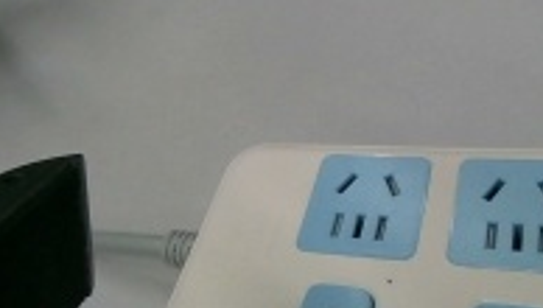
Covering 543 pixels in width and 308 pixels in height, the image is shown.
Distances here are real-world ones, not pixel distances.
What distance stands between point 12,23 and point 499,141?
1.030ft

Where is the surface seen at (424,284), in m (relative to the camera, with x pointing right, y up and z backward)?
(0.038, -0.032, -0.151)

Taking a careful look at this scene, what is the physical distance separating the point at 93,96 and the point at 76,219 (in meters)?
0.228

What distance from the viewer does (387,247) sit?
0.161 meters

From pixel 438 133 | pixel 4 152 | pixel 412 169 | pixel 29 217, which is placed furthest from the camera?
pixel 4 152

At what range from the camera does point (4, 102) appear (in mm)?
332

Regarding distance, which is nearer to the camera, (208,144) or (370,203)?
(370,203)

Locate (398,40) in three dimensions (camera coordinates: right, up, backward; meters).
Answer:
(0.055, 0.049, -0.256)

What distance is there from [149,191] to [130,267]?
0.113ft

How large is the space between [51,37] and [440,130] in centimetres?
24.5

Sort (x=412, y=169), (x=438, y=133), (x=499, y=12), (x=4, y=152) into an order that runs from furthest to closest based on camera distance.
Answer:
(x=4, y=152) → (x=499, y=12) → (x=438, y=133) → (x=412, y=169)

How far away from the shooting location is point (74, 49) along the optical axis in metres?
0.344

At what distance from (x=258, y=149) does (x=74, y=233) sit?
0.115 metres

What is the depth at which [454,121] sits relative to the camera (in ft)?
0.714

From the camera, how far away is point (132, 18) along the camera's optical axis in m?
0.344

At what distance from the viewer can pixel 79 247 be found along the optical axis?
90mm

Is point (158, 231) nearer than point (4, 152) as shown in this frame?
Yes

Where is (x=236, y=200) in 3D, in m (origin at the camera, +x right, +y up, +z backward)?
(-0.010, -0.014, -0.191)

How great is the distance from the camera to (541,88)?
0.698 feet

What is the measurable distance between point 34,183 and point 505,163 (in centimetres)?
12.6

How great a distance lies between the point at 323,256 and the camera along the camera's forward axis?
16.7 cm

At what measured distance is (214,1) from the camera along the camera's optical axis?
327 millimetres

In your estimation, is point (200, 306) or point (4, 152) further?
point (4, 152)
